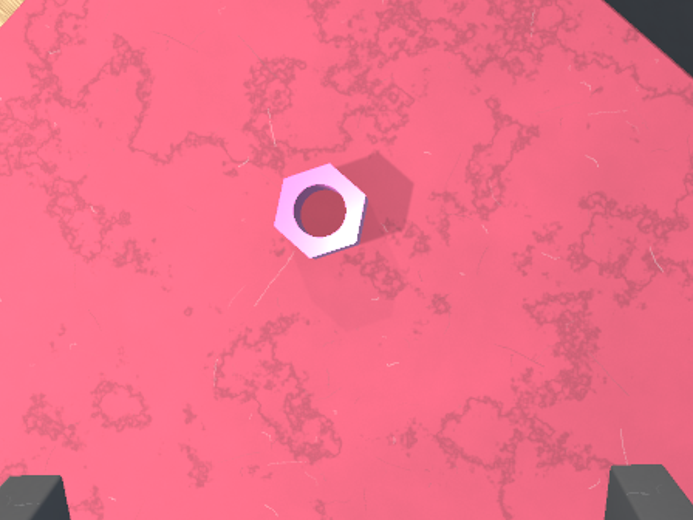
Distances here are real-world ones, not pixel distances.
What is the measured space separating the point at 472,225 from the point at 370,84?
0.279 ft

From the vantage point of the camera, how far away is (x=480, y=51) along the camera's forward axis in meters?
0.312

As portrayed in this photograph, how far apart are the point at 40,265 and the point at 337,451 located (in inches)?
6.84

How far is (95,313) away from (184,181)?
7.9cm

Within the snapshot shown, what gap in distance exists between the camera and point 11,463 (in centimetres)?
33.1

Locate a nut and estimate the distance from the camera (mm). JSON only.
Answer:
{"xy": [297, 198], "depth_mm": 302}

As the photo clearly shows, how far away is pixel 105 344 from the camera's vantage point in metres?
0.327

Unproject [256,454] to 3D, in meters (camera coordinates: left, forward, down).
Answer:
(0.044, 0.319, 0.095)

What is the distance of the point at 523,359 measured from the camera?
307 mm

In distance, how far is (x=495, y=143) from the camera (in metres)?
0.310

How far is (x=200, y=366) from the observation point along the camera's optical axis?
32.2cm

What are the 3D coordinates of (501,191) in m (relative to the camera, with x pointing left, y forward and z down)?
(-0.075, 0.310, -0.033)

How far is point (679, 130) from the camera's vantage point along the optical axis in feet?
0.991

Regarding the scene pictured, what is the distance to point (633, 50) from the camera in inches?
12.00
